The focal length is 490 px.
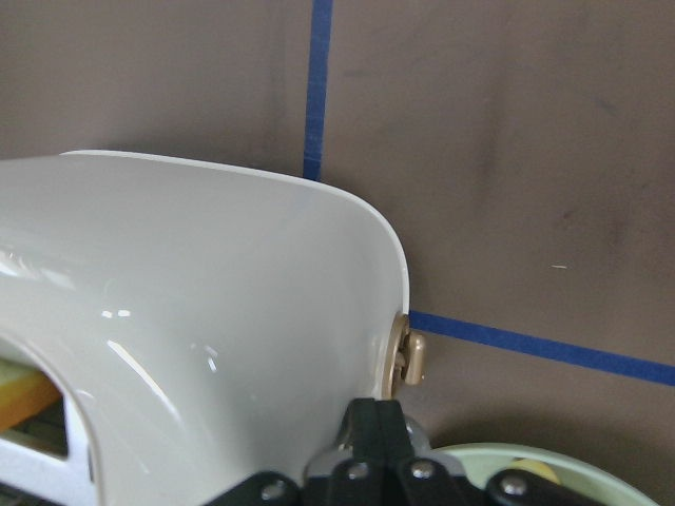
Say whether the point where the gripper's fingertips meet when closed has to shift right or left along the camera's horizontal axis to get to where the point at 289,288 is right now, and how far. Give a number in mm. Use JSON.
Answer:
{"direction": "left", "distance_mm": 27}

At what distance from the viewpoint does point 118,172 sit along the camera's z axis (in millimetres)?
212

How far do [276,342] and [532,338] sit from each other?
0.154m

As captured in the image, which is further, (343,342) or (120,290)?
(343,342)

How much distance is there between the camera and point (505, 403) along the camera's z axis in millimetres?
252

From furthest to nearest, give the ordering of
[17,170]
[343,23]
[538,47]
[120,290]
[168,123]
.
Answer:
[168,123], [343,23], [538,47], [17,170], [120,290]

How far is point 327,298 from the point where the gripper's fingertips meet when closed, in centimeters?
4.7

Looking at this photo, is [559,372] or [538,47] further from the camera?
[559,372]

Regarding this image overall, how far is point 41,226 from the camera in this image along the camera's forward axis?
134 millimetres

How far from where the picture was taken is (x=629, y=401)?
9.09 inches

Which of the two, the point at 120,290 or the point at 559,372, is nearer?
the point at 120,290

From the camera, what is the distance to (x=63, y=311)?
113 millimetres

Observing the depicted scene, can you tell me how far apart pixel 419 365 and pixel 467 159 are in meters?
0.097

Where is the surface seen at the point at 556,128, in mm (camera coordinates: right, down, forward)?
(92, -53, 212)

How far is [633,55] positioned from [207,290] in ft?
0.622

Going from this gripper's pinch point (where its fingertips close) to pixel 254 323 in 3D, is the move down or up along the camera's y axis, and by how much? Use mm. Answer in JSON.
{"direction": "up", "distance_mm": 40}

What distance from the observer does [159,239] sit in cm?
14.0

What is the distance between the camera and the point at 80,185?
0.179 metres

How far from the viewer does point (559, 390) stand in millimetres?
241

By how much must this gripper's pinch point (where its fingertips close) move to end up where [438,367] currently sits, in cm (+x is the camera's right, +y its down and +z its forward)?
(3.9, 0.3, 9.9)

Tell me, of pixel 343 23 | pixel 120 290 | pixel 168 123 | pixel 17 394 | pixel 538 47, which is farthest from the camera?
pixel 168 123

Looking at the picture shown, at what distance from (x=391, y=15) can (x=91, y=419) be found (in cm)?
20.0

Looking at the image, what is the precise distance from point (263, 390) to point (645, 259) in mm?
180

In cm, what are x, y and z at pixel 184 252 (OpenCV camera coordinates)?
(-4.5, 0.1, 13.7)

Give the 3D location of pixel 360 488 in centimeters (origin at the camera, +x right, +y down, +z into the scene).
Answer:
(0.4, 5.2, 10.6)

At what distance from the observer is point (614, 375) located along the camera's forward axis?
9.07 inches

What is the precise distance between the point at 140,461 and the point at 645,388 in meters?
0.220
